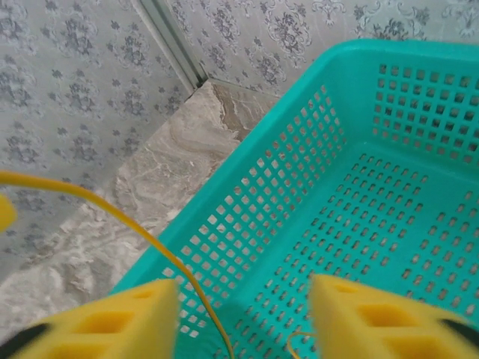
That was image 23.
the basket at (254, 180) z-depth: 25.1 centimeters
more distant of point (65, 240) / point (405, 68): Point (65, 240)
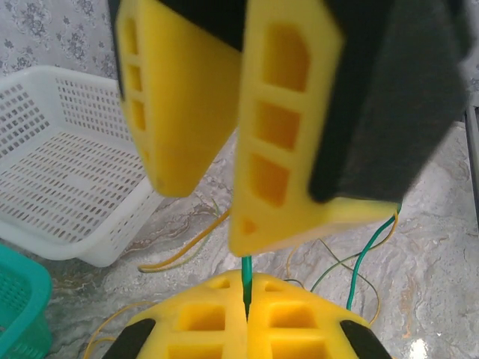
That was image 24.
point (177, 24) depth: 8.5 centimeters
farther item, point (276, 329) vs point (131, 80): Point (131, 80)
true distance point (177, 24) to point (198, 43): 0.9 centimeters
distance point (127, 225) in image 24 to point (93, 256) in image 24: 4.7 centimeters
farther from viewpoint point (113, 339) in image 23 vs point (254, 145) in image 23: Point (254, 145) in image 23
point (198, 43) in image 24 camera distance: 9.2 centimeters
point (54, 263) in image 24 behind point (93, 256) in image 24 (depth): 4.8 centimeters
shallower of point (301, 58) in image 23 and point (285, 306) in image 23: Point (285, 306) in image 23
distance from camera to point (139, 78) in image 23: 50.8 centimeters
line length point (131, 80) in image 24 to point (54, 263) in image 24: 35.1 centimeters
